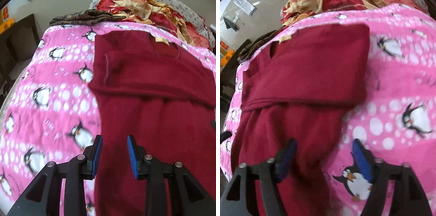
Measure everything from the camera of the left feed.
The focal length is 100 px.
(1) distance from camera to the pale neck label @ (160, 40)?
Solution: 23.5 centimeters
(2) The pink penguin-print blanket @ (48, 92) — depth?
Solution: 19.7 centimeters
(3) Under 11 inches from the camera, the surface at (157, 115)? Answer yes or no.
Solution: yes
